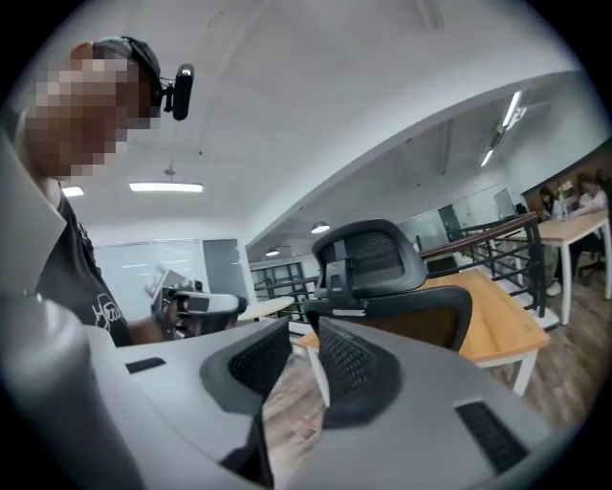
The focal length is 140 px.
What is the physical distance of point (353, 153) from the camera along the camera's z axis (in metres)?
1.488

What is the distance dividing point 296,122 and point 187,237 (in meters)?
3.351

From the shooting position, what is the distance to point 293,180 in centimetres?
232.0

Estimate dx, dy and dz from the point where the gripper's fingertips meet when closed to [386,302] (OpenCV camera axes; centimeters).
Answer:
(19.1, 7.8, 18.4)

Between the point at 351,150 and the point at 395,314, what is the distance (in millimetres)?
1819

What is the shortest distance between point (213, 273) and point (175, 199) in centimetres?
203.1

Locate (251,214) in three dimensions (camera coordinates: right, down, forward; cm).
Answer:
(-138.2, -78.2, 352.8)

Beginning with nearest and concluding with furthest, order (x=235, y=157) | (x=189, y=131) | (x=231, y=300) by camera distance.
1. (x=231, y=300)
2. (x=189, y=131)
3. (x=235, y=157)

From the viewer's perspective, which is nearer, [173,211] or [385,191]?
[173,211]

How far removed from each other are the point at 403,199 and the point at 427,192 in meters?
1.003

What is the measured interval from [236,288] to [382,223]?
3615 mm

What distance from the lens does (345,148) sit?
5.144 ft

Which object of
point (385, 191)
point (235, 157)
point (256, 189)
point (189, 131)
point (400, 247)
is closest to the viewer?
point (400, 247)

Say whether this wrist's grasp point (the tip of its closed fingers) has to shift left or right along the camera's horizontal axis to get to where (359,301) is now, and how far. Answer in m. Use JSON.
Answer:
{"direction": "right", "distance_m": 0.137}

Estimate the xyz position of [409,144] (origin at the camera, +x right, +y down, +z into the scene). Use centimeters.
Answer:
(264.5, -258.4, 275.3)

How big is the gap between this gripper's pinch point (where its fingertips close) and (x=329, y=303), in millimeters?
320

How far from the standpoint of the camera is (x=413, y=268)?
27.6cm

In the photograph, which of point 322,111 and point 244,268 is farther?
point 244,268

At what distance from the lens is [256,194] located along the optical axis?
10.953ft

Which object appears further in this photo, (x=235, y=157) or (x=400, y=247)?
(x=235, y=157)

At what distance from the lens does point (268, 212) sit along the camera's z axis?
2.885m

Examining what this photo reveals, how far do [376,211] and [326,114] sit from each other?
14.698 feet

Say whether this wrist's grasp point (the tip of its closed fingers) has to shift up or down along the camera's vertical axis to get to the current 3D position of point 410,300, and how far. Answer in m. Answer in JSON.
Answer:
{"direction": "down", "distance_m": 0.065}

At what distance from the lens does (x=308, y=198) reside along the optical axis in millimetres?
2161

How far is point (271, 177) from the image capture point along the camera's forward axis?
9.396 ft

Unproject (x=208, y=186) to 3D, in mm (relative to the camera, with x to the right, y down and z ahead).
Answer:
(-2356, -1441, 2981)

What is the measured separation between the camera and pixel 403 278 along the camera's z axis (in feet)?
0.934
